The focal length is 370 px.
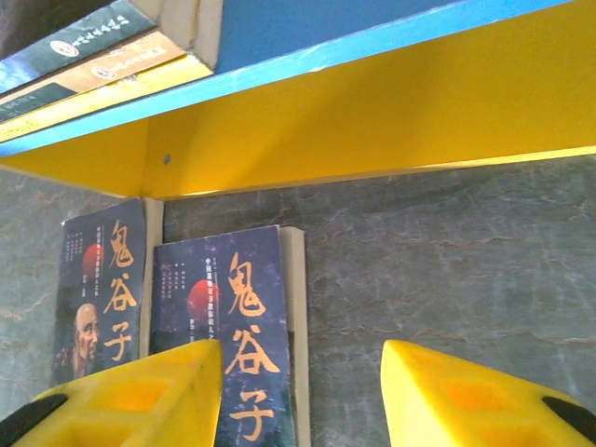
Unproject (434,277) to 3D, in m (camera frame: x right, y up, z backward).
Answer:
(0.080, -0.035, -0.220)

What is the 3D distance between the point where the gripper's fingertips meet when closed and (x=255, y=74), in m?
0.097

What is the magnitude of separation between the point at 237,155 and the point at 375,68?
0.125m

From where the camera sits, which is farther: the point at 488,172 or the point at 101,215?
the point at 101,215

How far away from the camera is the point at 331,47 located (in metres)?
0.115

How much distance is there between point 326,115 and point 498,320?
0.566 ft

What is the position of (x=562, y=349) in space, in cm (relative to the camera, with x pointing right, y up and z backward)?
(13.4, -6.6, -18.5)

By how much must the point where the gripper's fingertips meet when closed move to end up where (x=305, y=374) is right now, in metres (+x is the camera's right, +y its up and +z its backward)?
(0.002, -0.069, -0.151)

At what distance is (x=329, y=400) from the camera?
0.782 ft

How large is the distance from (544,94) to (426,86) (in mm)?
66

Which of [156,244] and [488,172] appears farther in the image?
[156,244]

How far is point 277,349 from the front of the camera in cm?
23.7

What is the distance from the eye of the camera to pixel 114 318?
32.9 cm

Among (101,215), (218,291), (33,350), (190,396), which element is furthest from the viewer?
(33,350)

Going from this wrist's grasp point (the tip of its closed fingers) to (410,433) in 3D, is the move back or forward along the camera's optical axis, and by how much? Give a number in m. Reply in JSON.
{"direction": "back", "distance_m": 0.022}

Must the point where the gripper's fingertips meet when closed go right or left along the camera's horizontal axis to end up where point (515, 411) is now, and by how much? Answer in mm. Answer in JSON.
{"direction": "right", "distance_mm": 35}

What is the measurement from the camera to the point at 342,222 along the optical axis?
25.5 cm

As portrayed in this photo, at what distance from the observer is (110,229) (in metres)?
0.350

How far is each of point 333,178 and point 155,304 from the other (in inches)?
7.39

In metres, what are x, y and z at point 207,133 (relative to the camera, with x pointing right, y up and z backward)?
(-0.083, 0.076, -0.317)

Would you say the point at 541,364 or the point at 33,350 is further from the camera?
the point at 33,350

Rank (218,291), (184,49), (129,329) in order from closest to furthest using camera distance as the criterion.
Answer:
(184,49) < (218,291) < (129,329)

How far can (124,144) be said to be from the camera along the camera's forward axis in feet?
1.096

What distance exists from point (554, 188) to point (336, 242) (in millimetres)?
132

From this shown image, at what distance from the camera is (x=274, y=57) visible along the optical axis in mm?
123

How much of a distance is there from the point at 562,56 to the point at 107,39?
22.4 cm

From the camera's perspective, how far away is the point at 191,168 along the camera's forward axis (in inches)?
12.61
